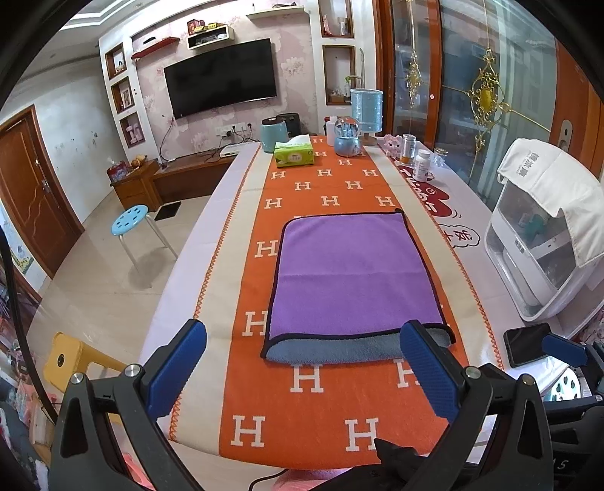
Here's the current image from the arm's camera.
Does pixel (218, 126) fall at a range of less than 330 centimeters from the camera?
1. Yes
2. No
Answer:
1. Yes
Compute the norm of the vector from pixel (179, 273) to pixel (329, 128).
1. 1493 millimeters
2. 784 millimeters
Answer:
2. 784 millimeters
